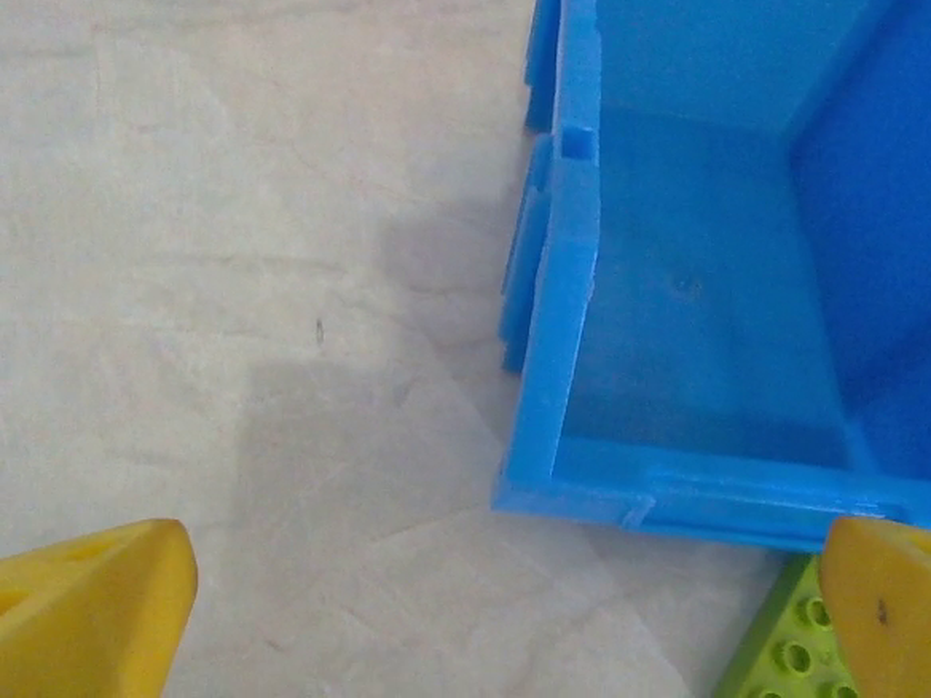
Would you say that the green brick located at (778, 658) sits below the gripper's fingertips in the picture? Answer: yes
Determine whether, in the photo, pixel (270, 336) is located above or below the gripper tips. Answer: above
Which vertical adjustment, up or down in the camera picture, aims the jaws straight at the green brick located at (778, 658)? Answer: down
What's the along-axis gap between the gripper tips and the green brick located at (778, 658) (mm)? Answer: 52 mm
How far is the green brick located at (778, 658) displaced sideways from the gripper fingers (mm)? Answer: right by 81 mm
